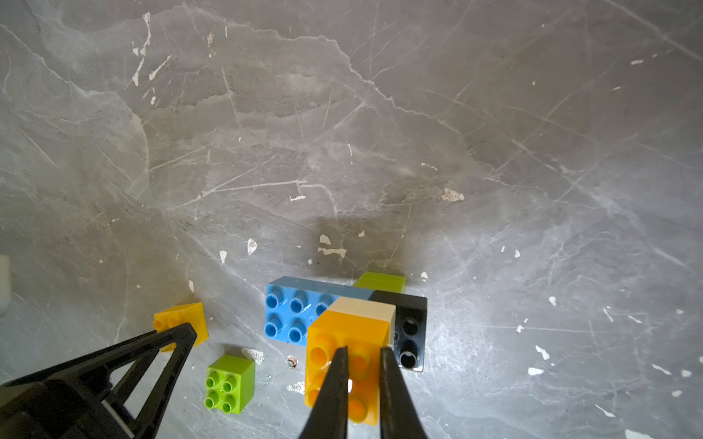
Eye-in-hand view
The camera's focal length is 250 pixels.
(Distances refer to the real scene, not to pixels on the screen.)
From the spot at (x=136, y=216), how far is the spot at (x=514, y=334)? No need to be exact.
31 cm
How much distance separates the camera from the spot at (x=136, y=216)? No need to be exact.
21 cm
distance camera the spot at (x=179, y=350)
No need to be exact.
17 cm
